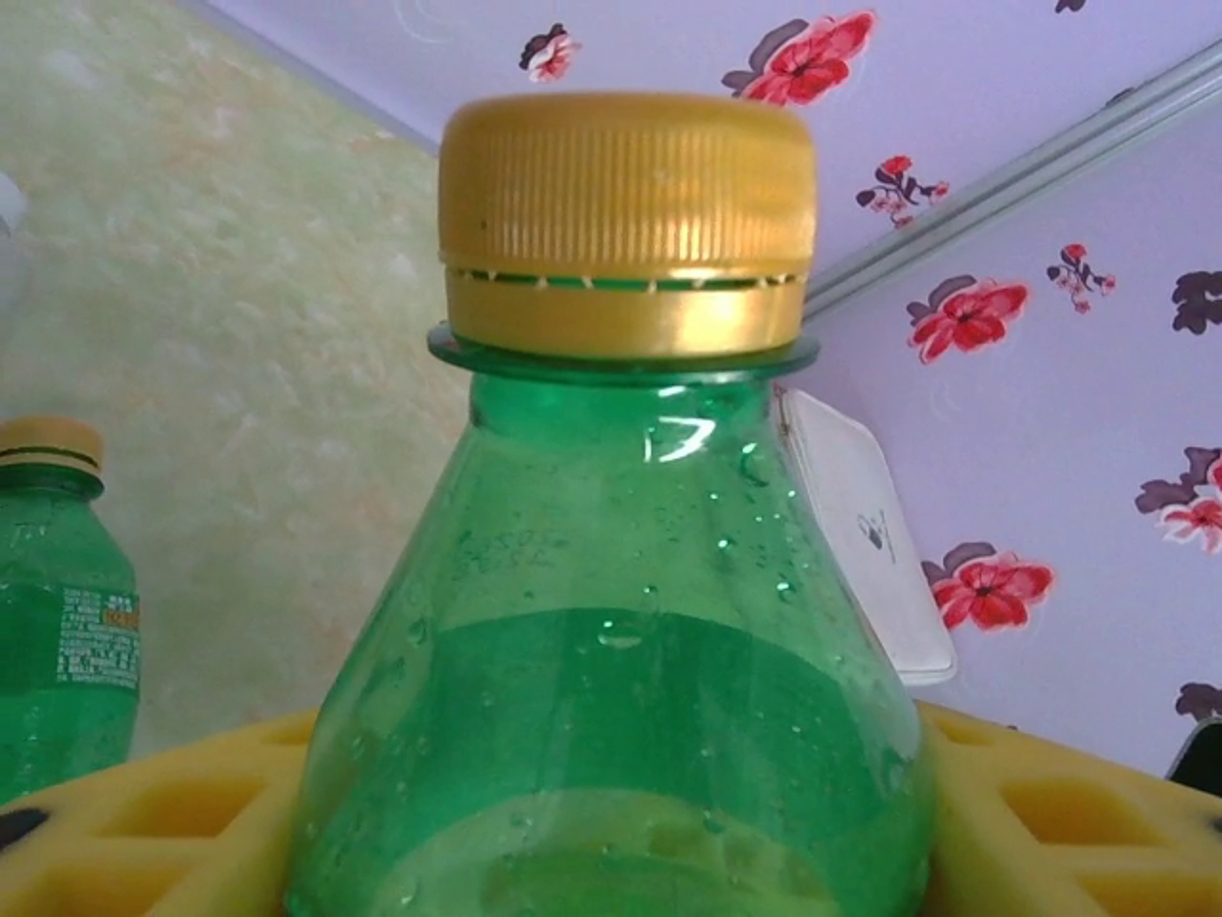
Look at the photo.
[request] Compute the position of the green bottle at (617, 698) relative to the camera in cm. Axis convention: x right, y down, z forward.
[reply] (0.1, 1.8, 5.7)
